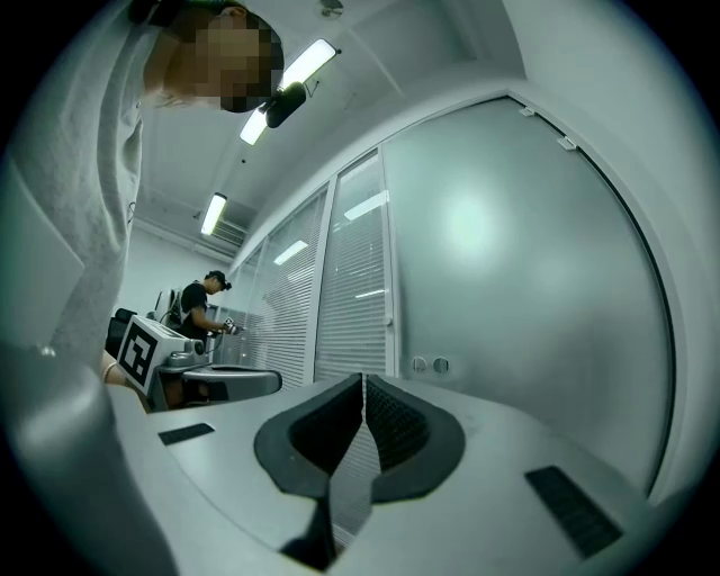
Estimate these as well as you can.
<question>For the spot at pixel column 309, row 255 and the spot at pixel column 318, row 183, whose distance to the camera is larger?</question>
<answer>The spot at pixel column 318, row 183 sits farther back.</answer>
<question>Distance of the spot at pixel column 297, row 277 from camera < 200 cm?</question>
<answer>Yes.</answer>
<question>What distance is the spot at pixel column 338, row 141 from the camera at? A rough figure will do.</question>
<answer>Looks like 151 cm.</answer>
